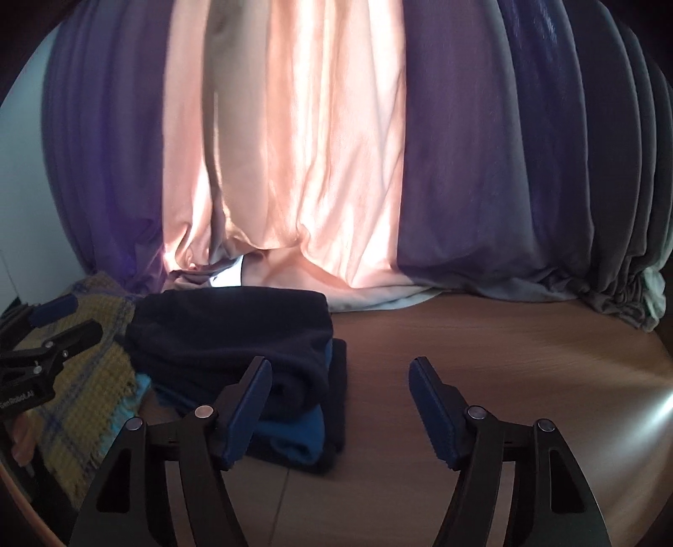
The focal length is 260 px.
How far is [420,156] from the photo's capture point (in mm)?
384

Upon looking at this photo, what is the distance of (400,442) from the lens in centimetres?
27.6

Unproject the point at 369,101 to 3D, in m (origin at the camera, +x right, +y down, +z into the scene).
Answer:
(0.039, -0.247, 0.276)

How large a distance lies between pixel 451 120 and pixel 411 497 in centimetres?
51.6

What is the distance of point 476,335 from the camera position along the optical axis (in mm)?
413

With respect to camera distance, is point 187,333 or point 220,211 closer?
point 187,333

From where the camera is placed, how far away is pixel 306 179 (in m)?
0.375

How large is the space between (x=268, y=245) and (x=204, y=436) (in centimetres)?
41.3

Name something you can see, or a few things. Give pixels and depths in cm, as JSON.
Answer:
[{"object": "brown wooden table", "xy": [484, 357], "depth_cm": 37.3}, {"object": "brown wooden tabletop", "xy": [484, 336], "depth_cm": 41.0}]

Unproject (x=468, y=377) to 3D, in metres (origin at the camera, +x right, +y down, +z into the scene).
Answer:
(0.196, 0.135, 0.346)

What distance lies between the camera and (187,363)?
0.725 feet

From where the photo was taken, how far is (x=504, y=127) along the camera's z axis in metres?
0.260

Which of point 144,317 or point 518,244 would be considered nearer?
point 144,317

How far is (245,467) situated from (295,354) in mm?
186

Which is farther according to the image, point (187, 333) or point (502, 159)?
point (502, 159)

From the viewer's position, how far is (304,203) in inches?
15.51

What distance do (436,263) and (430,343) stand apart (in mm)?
158

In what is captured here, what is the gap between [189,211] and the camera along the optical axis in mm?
443
